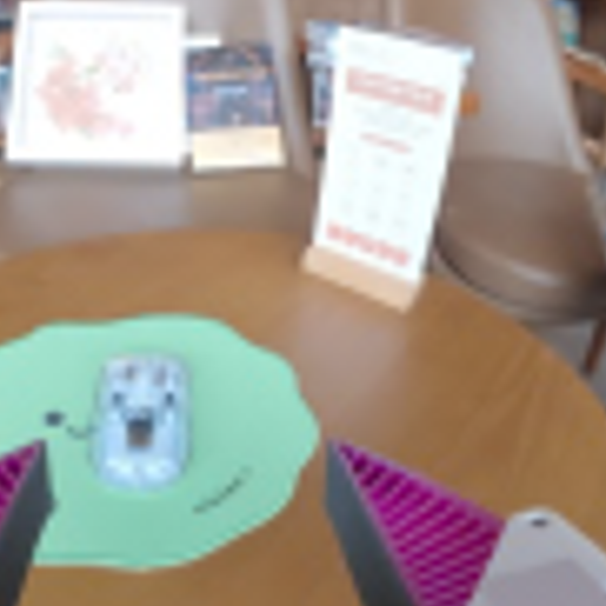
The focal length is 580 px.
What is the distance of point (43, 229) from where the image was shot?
0.713 meters

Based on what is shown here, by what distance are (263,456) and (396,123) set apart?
26.9 cm

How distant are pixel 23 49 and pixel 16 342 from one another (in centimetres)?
68.4

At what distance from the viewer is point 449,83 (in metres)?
0.404

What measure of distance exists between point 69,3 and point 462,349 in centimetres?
85.9

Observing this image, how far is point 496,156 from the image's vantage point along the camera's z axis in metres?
1.131

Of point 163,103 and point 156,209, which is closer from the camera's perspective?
point 156,209

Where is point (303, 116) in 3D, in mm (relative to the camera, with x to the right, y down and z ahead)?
(7, -324, 989)

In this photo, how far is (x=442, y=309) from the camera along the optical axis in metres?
0.511

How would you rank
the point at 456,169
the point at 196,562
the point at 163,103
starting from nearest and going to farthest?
1. the point at 196,562
2. the point at 163,103
3. the point at 456,169

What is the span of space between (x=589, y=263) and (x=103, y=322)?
711 millimetres

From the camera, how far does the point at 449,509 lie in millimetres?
123

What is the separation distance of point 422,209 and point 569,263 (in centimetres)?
45.8

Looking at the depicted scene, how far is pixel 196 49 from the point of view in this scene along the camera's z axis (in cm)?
91.7

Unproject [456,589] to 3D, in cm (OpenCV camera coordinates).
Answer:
(2.9, 5.2, 9.3)

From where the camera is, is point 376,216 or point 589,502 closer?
point 589,502

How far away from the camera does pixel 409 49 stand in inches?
16.02

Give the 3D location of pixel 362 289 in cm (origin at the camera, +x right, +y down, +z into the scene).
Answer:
(5.4, -1.1, 51.8)

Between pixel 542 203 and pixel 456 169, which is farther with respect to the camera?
pixel 456 169

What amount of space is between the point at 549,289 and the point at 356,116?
18.75 inches

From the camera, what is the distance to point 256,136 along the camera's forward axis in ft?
3.073

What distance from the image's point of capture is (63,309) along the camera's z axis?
44.4cm

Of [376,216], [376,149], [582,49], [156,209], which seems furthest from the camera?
[582,49]
